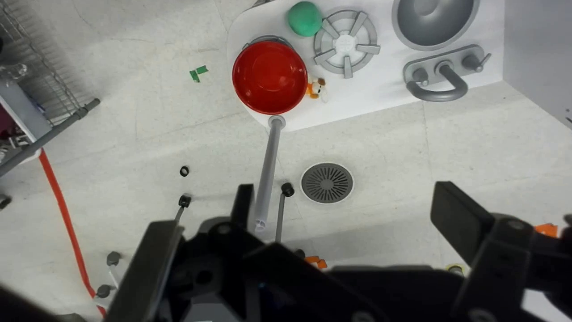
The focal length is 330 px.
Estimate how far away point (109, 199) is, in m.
1.64
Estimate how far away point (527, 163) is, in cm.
131.3
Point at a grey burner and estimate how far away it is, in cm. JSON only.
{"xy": [346, 47], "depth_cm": 71.0}
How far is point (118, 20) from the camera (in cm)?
115.5
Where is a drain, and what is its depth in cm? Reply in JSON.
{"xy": [326, 184], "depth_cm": 146.3}
